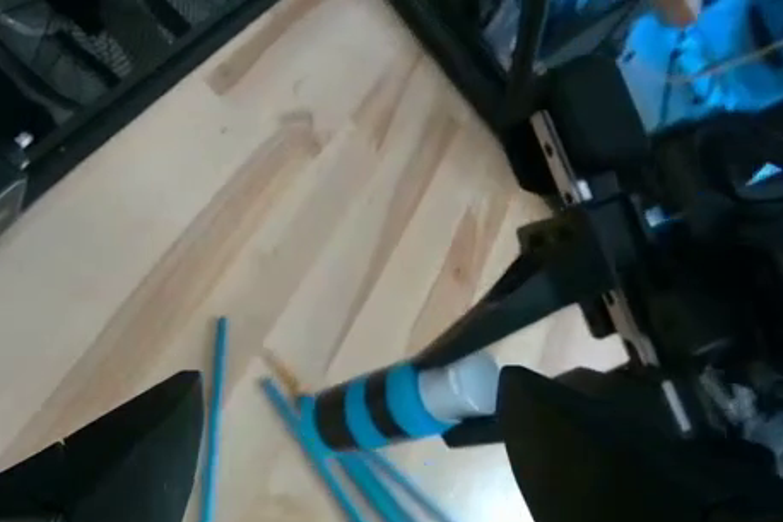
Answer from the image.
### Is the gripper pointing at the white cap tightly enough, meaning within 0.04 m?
No

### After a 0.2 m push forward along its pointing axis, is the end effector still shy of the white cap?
No

